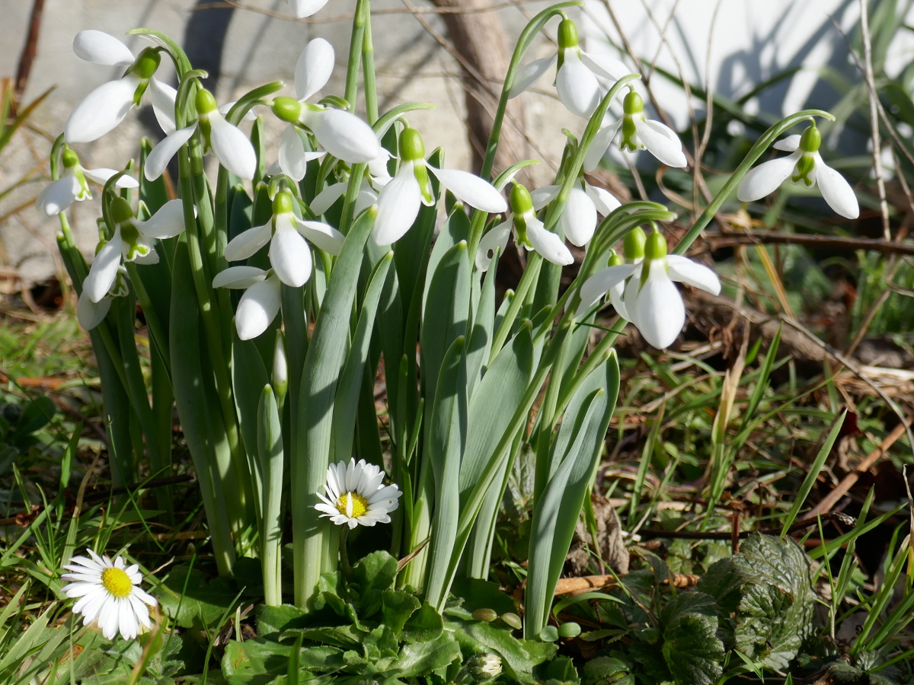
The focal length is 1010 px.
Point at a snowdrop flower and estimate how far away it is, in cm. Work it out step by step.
Location: (653, 289)
Opposite edges: (581, 295), (718, 284)
Size in the image = sqrt((718 - 581)^2 + (295 - 284)^2) = 137 px
Real size: about 4.1 cm
Depth = focal length * real size / size in the image = 1010 * 4.1 / 137 = 30.2 cm
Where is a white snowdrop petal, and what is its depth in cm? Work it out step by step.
Location: (659, 307)
Opposite edges: (656, 259), (662, 348)
Size in the image = sqrt((662 - 656)^2 + (348 - 259)^2) = 89 px
Real size: about 2.6 cm
Depth = focal length * real size / size in the image = 1010 * 2.6 / 89 = 29.5 cm
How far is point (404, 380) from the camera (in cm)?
40.5
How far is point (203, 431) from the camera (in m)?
0.414
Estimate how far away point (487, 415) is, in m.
0.391
